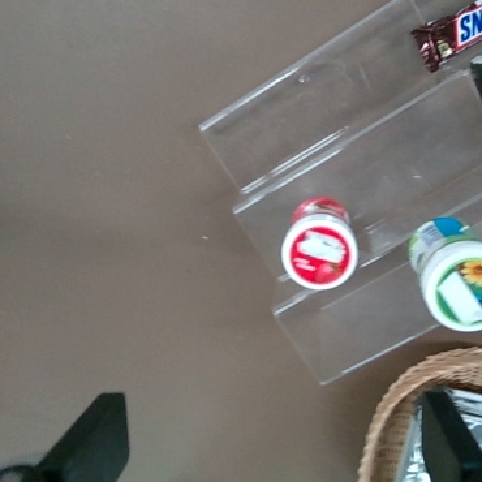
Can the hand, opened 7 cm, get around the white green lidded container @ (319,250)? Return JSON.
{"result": true}
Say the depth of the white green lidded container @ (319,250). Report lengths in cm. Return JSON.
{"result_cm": 36.3}
